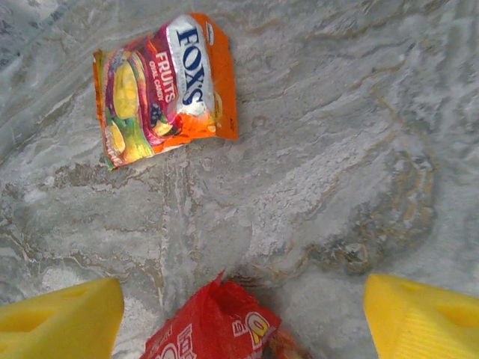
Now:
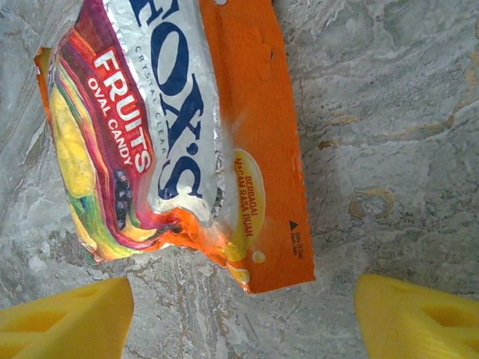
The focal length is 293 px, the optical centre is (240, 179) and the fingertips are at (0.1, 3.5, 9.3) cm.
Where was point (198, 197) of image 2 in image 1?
[200, 101]
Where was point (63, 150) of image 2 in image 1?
[120, 94]
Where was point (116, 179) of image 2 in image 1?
[151, 107]
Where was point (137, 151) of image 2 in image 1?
[167, 93]
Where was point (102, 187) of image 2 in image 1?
[142, 111]
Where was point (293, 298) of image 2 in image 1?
[227, 166]
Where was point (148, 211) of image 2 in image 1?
[174, 113]
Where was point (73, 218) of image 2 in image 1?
[114, 133]
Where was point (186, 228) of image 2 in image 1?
[185, 127]
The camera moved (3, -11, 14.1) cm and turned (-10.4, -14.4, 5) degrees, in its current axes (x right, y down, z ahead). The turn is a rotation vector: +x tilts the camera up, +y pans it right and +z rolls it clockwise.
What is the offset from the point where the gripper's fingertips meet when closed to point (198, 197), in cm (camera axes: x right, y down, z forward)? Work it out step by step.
Match in image 1: (200, 101)
Lens distortion: small
Corrected for the turn = (200, 101) rotated by (10.4, 14.4, -5) degrees = (264, 42)
Shift in y = 42 - 197 = -155 px
Pixels from centre = 42 - 179 = -137 px
Depth = (focal length × move down - pixels from centre × move ahead) / shift = (293 × (-11) - (-137) × 14.1) / (-155) = (-3223 - (-1931.7)) / (-155) = -1291.3 / (-155) = 8.3 cm
Right of the camera = (x - centre x) × depth / focal length = (198 - 240) × 8.3 / 293 = -1.2 cm
Down from the camera = (y - centre y) × depth / focal length = (197 - 179) × 8.3 / 293 = 0.5 cm
Offset = (right, down, depth) - fingertips = (-1.2, 0.5, 8.3) - (0.1, 3.5, 9.3) = (-1.3, -3.0, -1.0) cm
If I closed now, would that point be between the fingertips? no
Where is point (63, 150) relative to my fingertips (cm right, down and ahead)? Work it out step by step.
Match in image 1: (120, 94)
Lens distortion: small
Corrected for the turn = (120, 94) rotated by (10.4, 14.4, -5) degrees = (186, 49)
Shift in x = 186 - 63 = 123 px
Pixels from centre = 186 - 240 = -54 px
Depth = (focal length × move right - pixels from centre × move ahead) / shift = (293 × 3 - (-54) × 14.1) / 123 = (879 - (-761.4)) / 123 = 1640.4 / 123 = 13.3 cm
Right of the camera = (x - centre x) × depth / focal length = (63 - 240) × 13.3 / 293 = -8.0 cm
Down from the camera = (y - centre y) × depth / focal length = (150 - 179) × 13.3 / 293 = -1.3 cm
Offset = (right, down, depth) - fingertips = (-8.0, -1.3, 13.3) - (0.1, 3.5, 9.3) = (-8.1, -4.8, 4.0) cm
If I closed now, would that point be between the fingertips? no
